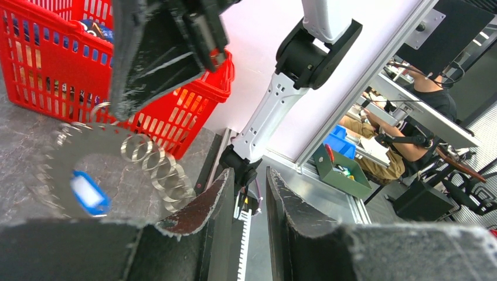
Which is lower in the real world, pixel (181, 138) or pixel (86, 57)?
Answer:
It's pixel (181, 138).
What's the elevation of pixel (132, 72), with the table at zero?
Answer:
It's 355 mm up.
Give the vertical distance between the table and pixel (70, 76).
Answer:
Its height is 132 mm.
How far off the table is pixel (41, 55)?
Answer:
Its height is 154 mm.
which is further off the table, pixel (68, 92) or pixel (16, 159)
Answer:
Pixel (68, 92) is higher.
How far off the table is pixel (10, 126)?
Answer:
Its height is 0 mm.
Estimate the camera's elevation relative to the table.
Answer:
The camera is at 447 mm.
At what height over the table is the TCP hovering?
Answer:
The drop is 360 mm.
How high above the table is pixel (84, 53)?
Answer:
It's 188 mm up.
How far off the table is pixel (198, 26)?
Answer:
Its height is 404 mm.
